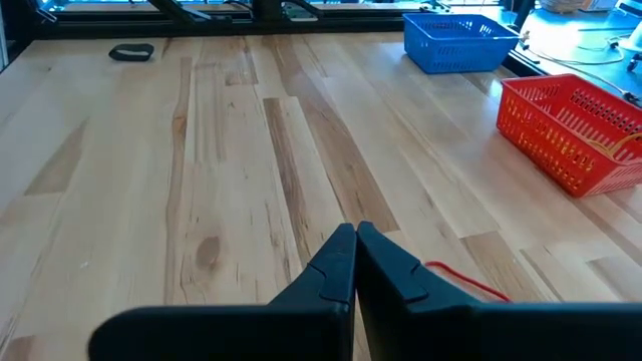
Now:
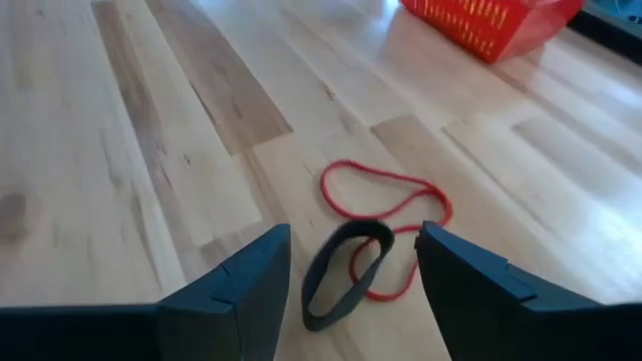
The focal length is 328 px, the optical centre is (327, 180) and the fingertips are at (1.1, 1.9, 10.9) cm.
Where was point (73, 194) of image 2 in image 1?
[247, 244]
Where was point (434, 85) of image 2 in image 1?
[521, 209]
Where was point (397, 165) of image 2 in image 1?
[480, 276]
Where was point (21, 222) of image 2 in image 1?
[217, 257]
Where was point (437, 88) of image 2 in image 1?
[523, 212]
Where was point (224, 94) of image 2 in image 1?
[350, 188]
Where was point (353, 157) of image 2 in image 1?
[445, 261]
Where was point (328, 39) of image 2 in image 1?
[433, 153]
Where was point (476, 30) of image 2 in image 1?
[566, 168]
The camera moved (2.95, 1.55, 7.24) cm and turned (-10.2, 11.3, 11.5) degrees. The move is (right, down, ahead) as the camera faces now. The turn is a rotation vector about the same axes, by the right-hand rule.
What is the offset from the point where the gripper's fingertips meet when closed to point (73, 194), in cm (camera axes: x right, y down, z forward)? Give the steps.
In image 1: (247, 244)
Lens distortion: small
With the camera's turn undone = (247, 244) rotated by (10.2, -11.3, -11.5) degrees = (187, 209)
Shift in x = 187 - 73 = 114 px
Pixels from centre = 187 - 327 = -140 px
Depth = (focal length * move right - pixels from centre * move ahead) / shift = (328 * 2.95 - (-140) * 7.24) / 114 = (967.6 - (-1013.6)) / 114 = 1981.2 / 114 = 17.4 cm
Right of the camera ~ -13.7 cm
Down from the camera ~ 0.7 cm
From the fingertips = (right, down, depth) - fingertips = (-13.7, 0.7, 17.4) - (1.1, 1.9, 10.9) = (-14.8, -1.2, 6.5) cm
Between the fingers? no
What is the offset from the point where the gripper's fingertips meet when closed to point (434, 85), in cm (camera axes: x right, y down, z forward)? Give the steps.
In image 1: (521, 209)
Lens distortion: small
With the camera's turn undone = (521, 209) rotated by (10.2, -11.3, -11.5) degrees = (440, 121)
Shift in y = 121 - 85 = 36 px
Pixels from centre = 121 - 180 = -59 px
Depth = (focal length * move down - pixels from centre * move ahead) / shift = (328 * 1.55 - (-59) * 7.24) / 36 = (508.4 - (-427.16)) / 36 = 935.56 / 36 = 26.0 cm
Right of the camera = (x - centre x) * depth / focal length = (434 - 327) * 26.0 / 328 = 8.5 cm
Down from the camera = (y - centre y) * depth / focal length = (85 - 180) * 26.0 / 328 = -7.5 cm
From the fingertips = (right, down, depth) - fingertips = (8.5, -7.5, 26.0) - (1.1, 1.9, 10.9) = (7.4, -9.4, 15.1) cm
Between the fingers? no
